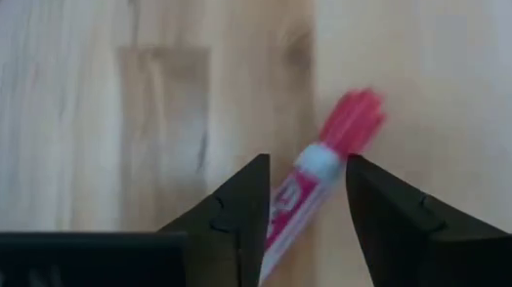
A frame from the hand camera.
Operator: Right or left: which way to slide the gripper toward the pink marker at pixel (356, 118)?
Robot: It's right for the pink marker at pixel (356, 118).
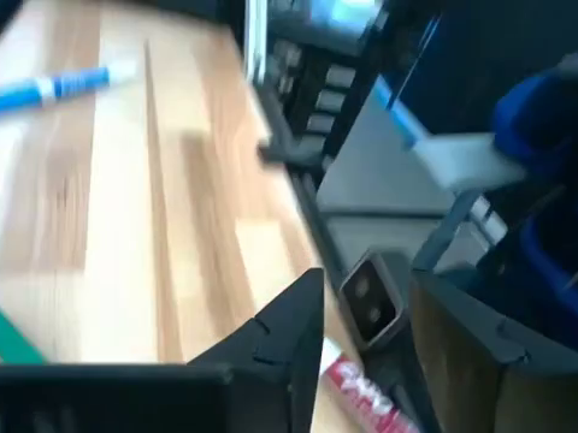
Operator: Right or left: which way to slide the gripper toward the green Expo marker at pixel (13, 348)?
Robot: It's left for the green Expo marker at pixel (13, 348).
